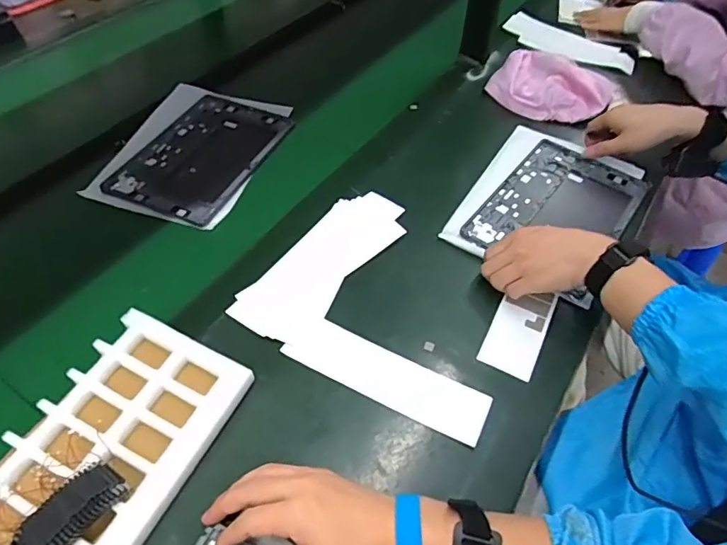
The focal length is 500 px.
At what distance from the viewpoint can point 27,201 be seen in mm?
644

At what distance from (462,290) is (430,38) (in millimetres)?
619

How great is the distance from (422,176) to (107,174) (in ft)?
1.431

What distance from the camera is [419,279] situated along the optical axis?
0.593 m

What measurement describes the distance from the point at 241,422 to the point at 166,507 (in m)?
0.091

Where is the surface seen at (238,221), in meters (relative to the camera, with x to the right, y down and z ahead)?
(-0.160, -0.065, 0.643)

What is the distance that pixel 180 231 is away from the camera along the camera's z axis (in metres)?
0.630

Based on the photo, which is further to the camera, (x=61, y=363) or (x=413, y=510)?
(x=61, y=363)

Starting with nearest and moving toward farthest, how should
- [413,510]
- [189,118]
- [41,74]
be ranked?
[413,510], [189,118], [41,74]

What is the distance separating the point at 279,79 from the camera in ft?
3.502

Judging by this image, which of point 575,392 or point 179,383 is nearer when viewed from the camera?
point 179,383

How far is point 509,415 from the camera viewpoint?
49.4cm

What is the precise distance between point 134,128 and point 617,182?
70.8cm

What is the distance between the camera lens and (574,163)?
726 mm

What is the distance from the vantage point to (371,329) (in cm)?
54.6

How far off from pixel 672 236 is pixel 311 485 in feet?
3.442

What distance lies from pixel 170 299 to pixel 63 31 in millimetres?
742

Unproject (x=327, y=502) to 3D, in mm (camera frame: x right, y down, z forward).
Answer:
(-28, 177, 387)

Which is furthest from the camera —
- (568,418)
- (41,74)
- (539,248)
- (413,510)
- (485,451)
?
(41,74)

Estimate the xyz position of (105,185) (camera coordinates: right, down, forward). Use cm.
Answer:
(-34.6, -11.6, 67.4)

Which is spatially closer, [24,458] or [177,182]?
[24,458]

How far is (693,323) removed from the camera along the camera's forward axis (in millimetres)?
428

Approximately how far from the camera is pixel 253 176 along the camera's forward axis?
708 mm
